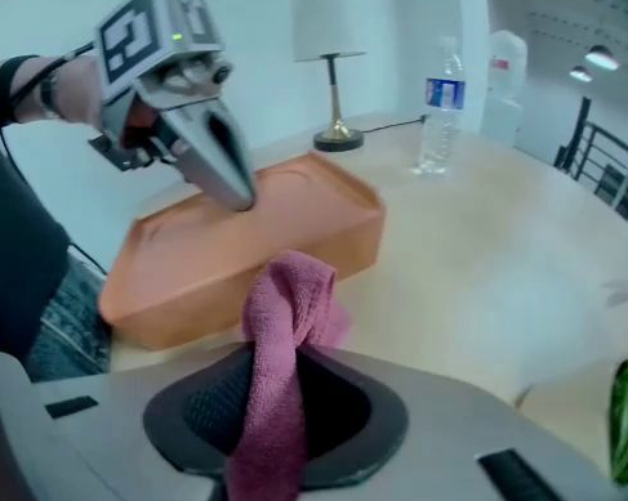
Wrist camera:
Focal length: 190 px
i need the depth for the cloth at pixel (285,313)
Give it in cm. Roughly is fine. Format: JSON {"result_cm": 10}
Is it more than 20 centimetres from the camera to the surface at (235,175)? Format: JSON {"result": false}
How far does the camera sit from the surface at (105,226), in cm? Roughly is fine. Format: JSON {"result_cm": 37}
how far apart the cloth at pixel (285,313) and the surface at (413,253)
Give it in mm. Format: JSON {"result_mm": 171}
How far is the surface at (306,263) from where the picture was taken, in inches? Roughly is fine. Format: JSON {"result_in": 4}
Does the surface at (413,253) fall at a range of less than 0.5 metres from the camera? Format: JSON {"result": true}
